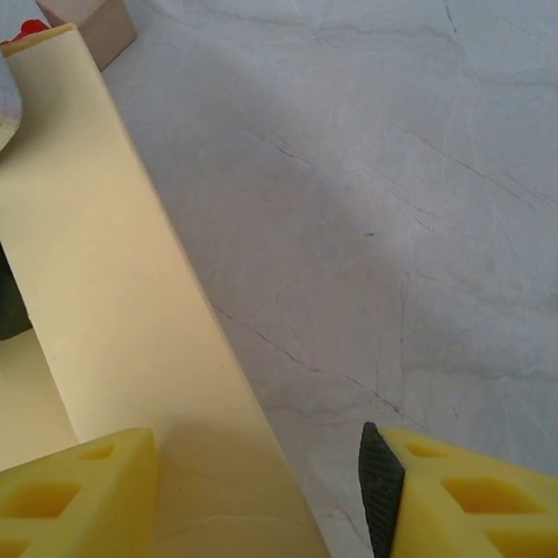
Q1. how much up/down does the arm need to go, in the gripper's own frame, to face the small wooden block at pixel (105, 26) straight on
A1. 0.086 meters up.

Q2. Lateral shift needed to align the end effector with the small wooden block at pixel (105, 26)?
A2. 0.075 meters to the left.

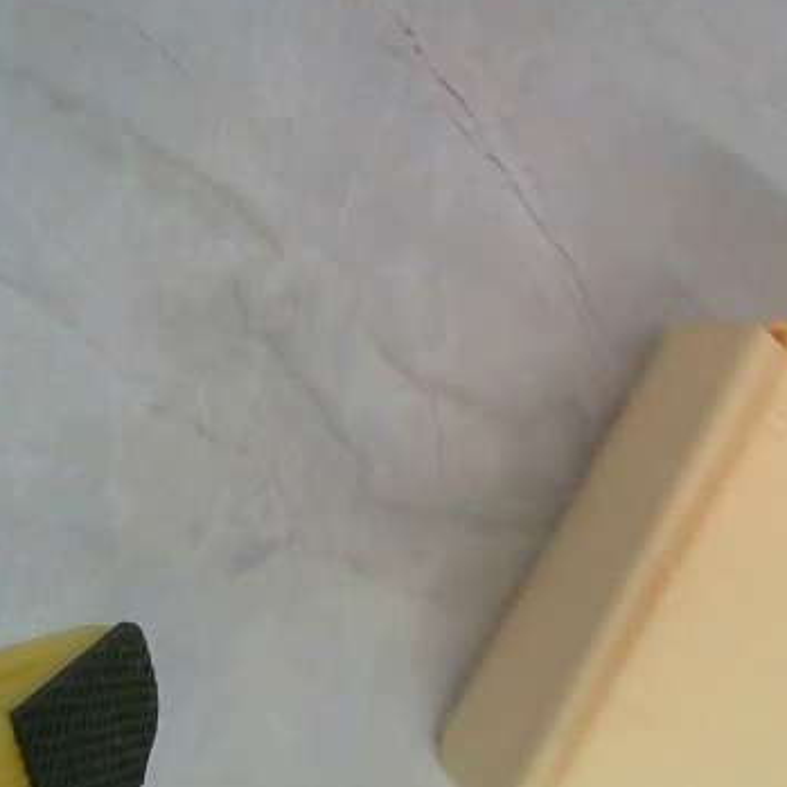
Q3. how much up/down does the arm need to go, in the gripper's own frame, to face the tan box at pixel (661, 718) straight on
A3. 0.053 meters down.

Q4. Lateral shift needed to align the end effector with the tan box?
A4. 0.026 meters to the right.

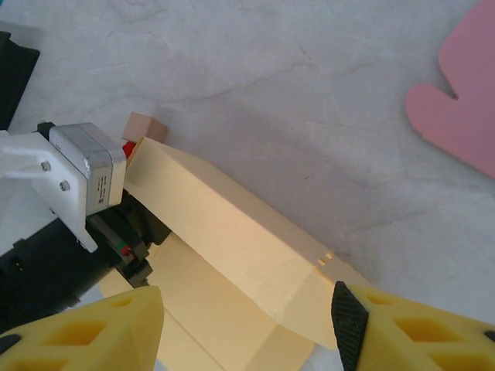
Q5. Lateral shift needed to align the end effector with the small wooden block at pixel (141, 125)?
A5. 0.108 meters to the left.

